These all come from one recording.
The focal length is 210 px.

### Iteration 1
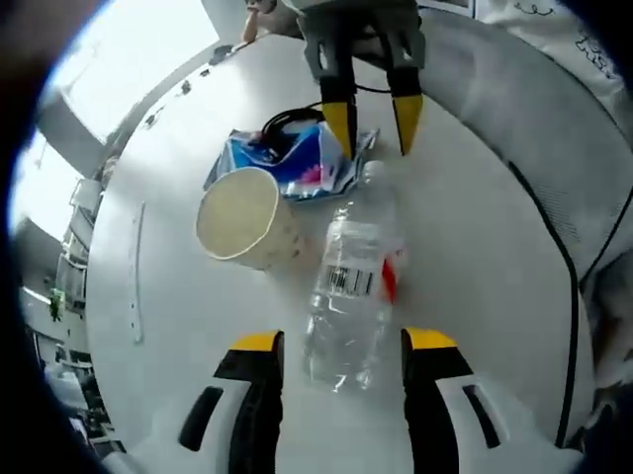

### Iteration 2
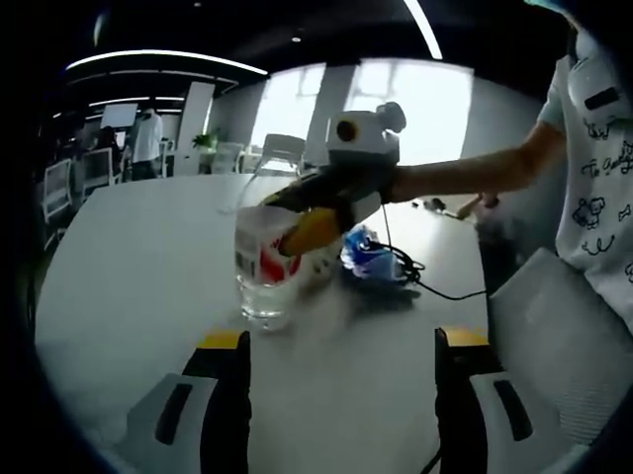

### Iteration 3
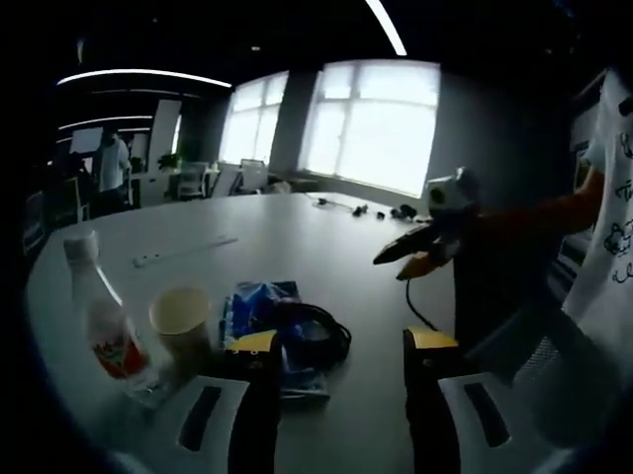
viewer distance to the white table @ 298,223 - 786 mm
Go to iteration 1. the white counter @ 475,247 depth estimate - 162 mm
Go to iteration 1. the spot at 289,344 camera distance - 165 mm
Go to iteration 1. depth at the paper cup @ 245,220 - 164 mm
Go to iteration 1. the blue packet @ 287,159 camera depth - 196 mm
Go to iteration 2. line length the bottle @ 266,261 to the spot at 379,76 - 3191 mm
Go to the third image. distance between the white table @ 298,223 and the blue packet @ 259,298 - 544 mm
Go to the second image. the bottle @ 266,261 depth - 151 mm
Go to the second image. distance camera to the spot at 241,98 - 3761 mm
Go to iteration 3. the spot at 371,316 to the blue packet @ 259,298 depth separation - 74 mm
